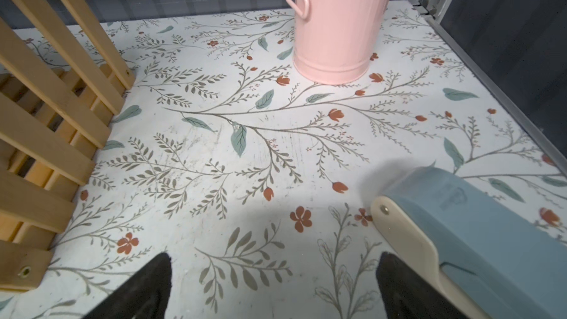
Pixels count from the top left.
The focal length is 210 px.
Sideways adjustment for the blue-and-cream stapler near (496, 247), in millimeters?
103 mm to the right to line up with the blue-and-cream stapler near (496, 247).

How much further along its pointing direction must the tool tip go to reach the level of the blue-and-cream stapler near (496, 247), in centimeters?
About 0.9 cm.

